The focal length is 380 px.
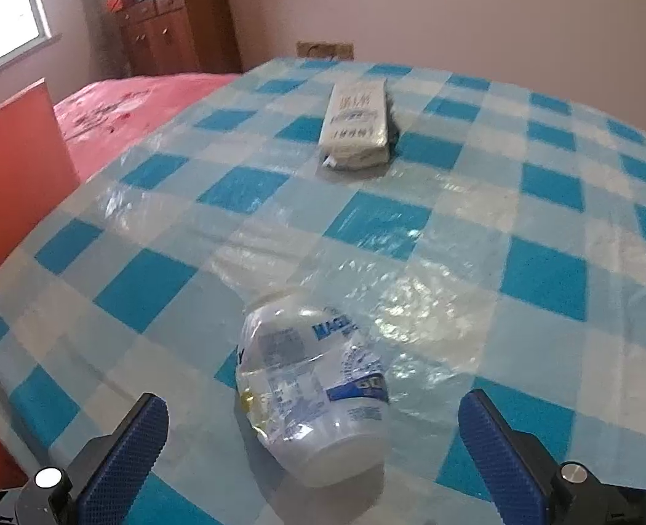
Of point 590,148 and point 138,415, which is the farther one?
point 590,148

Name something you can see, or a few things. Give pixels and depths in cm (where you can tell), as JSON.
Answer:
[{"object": "crushed clear plastic bottle", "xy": [310, 396]}, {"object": "blue-checked table", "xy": [528, 267], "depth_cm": 20.8}]

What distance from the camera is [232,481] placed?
136mm

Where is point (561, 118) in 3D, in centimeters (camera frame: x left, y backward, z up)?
(-28.7, -37.1, 18.0)

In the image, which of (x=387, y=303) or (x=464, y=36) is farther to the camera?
(x=464, y=36)

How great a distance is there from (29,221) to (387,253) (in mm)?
332

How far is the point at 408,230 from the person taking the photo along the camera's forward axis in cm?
23.8

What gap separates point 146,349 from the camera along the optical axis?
18.9 centimetres

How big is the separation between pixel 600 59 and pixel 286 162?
136.7 cm

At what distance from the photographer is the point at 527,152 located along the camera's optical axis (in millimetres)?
308

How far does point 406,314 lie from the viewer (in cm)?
19.2

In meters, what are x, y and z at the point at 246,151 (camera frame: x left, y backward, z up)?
(0.070, -0.336, 0.104)

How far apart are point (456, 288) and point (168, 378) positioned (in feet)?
0.526

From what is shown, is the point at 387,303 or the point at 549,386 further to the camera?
the point at 387,303

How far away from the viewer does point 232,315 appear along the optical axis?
7.91 inches

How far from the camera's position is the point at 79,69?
2.112 m

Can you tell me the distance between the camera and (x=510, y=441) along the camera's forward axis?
0.078 meters

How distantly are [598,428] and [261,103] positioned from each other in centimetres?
44.5
